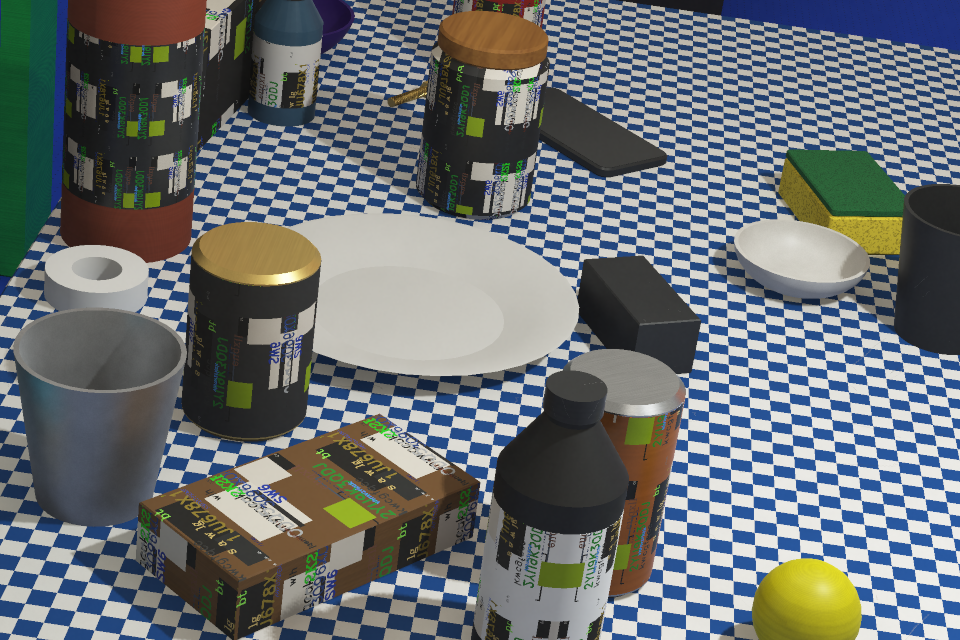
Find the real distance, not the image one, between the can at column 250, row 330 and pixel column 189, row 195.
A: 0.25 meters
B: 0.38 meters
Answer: A: 0.25 meters
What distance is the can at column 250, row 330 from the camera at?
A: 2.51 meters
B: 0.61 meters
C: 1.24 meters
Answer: C: 1.24 meters
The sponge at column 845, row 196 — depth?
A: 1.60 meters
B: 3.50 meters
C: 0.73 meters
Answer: A: 1.60 meters
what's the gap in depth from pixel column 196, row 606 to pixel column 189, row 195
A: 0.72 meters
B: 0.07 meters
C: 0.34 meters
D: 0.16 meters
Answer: C: 0.34 meters
